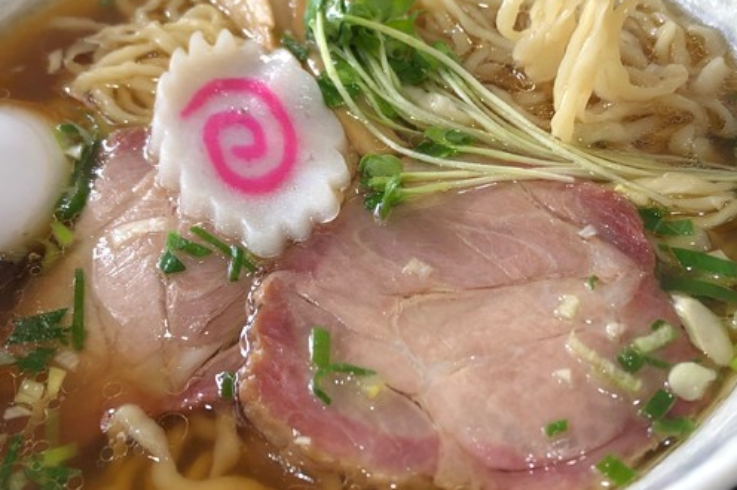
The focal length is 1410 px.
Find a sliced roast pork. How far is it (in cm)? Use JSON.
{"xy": [464, 343], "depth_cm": 27.4}
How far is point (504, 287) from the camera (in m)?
0.283
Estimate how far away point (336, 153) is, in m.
0.301
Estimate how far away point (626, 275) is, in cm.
28.0
